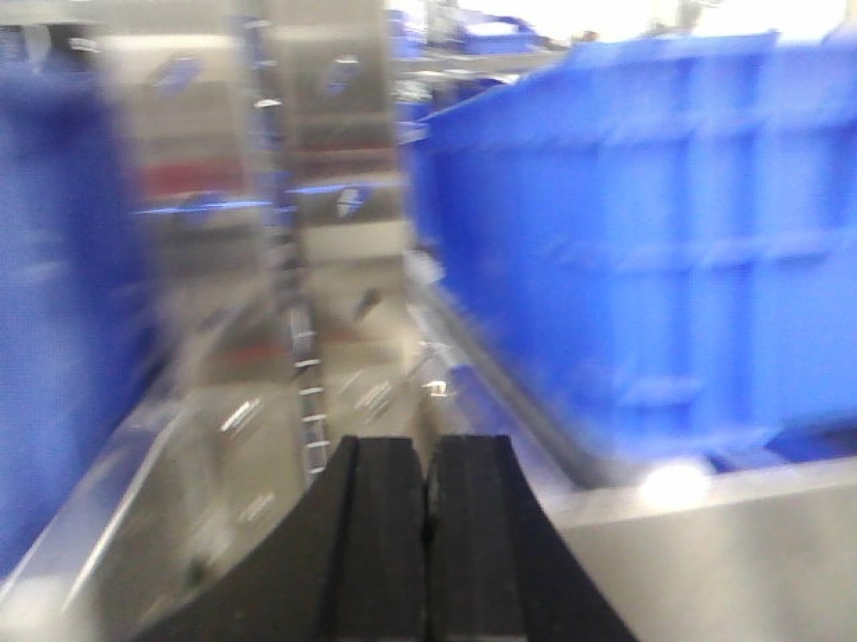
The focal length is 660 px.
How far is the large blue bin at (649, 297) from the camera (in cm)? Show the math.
Physical size ≈ 15.7 cm
Opposite edges: (638, 42), (656, 456)
Size in pixels = √((656 − 638)² + (456 − 42)²) = 414 px
Distance from the camera = focal length × physical size / size in pixels = 660 × 15.7 / 414 = 25.0 cm
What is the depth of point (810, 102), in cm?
24.7
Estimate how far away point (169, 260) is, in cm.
27.2
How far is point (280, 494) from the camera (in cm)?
31.2
